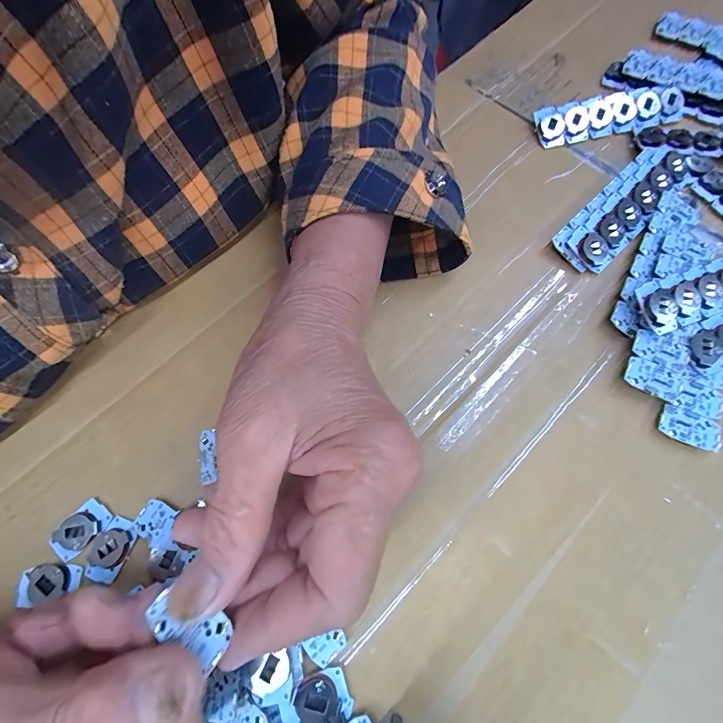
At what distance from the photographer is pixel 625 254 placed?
242mm

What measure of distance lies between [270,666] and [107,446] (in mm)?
143

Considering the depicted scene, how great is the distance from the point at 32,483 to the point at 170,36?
0.240 m

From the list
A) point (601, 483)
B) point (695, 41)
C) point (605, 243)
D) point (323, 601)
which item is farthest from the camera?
point (695, 41)

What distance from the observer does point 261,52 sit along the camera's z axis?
18.5cm

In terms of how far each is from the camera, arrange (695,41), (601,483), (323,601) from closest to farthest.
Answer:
1. (323,601)
2. (601,483)
3. (695,41)

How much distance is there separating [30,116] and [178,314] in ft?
0.377

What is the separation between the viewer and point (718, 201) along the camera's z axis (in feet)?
0.826

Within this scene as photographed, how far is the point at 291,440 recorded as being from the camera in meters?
0.129

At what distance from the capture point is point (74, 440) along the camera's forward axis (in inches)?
8.51

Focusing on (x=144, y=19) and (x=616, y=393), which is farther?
(x=616, y=393)

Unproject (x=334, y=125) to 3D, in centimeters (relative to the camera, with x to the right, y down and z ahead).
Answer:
(-1.4, -12.6, 20.1)

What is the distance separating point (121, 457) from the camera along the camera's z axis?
0.693 ft

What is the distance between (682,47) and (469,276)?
0.879 feet

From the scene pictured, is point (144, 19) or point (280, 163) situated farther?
point (280, 163)

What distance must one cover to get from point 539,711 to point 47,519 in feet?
0.851

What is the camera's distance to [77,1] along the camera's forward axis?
13.2cm

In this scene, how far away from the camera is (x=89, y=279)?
198 mm

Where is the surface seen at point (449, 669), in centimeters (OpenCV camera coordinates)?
(4.1, 14.3, 17.6)

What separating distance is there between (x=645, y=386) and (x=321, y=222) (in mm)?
194

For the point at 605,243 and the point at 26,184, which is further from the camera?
the point at 605,243

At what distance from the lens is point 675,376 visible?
0.684 ft

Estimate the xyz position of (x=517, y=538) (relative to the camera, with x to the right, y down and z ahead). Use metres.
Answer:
(0.080, 0.091, 0.194)
